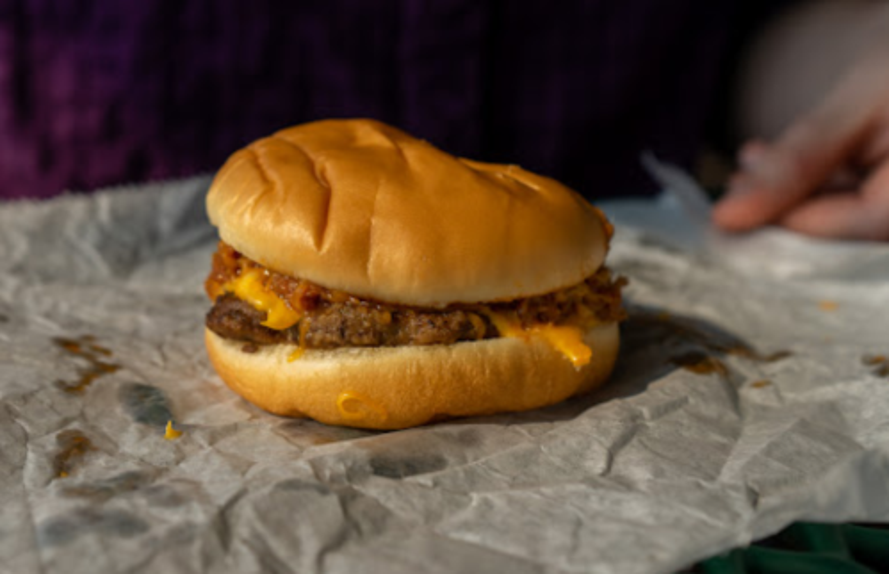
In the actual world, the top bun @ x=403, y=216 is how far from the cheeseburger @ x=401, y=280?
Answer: I get 0.7 inches.
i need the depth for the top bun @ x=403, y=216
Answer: Roughly 12.6 inches from the viewpoint.
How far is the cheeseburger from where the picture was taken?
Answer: I'd estimate 12.4 inches.
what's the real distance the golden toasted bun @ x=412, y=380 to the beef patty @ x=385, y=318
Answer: Looks like 0.7 inches.
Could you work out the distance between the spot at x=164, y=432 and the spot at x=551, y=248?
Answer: 4.2 inches
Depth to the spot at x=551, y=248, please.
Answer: Looks like 12.9 inches.
